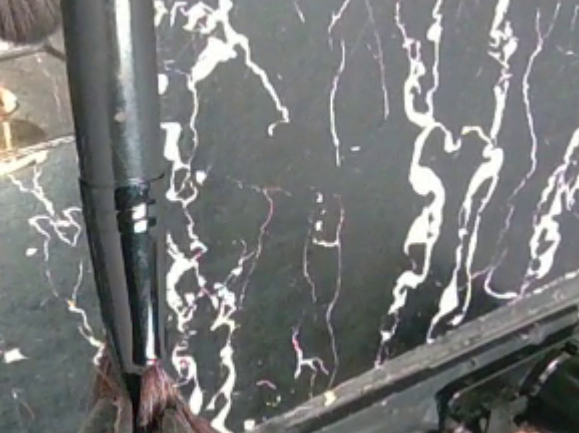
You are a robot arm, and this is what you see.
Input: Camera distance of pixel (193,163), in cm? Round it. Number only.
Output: 30
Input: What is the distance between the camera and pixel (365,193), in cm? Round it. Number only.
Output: 37
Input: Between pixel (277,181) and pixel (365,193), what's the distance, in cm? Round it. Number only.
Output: 5
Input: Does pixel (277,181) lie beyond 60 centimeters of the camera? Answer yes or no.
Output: No
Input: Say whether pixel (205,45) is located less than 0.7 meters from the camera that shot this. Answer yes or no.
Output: Yes
